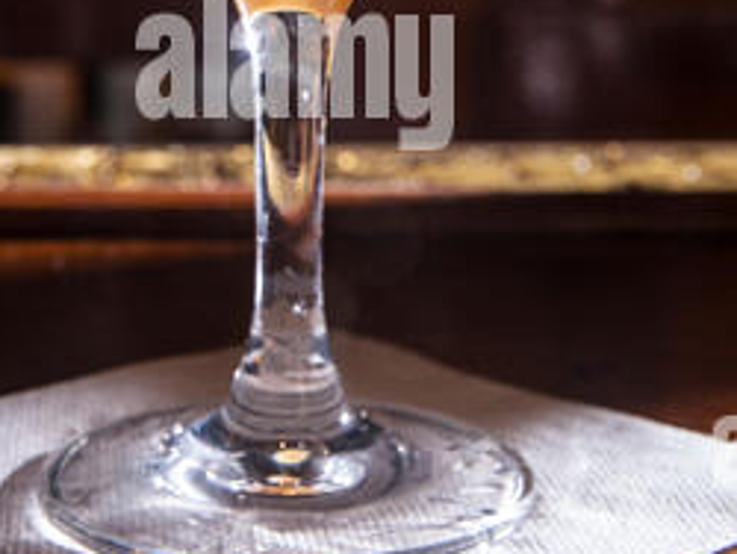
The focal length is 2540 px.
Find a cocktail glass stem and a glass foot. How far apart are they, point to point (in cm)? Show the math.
Cocktail glass stem: at (290, 240), depth ~ 36.1 cm
Glass foot: at (287, 496), depth ~ 33.7 cm
Difference in the image plane ~ 3.3 cm
Depth difference = 36.1 - 33.7 = 2.4 cm
Straight-line distance = sqrt(difference in the image plane**2 + depth difference**2) = sqrt(3.3**2 + 2.4**2) = 4.1 cm
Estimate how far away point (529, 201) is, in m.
0.48
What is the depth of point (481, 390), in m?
0.38
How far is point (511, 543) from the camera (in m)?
0.32
